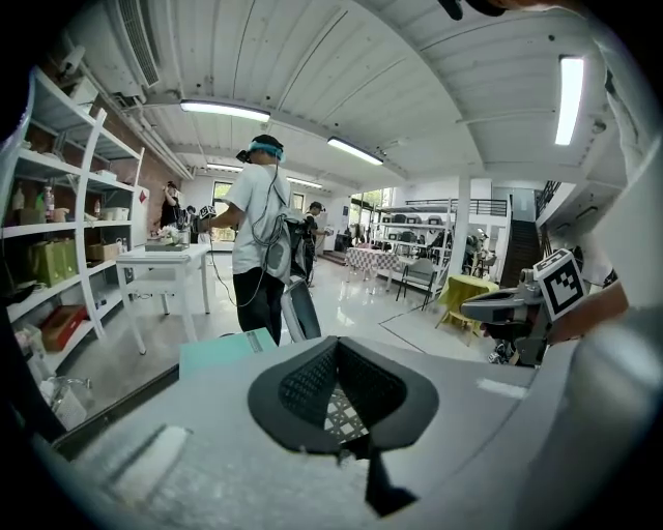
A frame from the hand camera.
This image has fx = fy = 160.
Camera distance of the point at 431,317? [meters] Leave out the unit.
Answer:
2.03
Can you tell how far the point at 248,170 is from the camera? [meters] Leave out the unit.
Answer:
0.65
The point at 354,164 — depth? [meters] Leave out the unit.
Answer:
3.65
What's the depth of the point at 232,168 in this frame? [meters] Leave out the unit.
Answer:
3.35
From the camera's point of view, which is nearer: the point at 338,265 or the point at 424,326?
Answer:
point at 424,326
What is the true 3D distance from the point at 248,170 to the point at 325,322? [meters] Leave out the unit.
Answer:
1.68
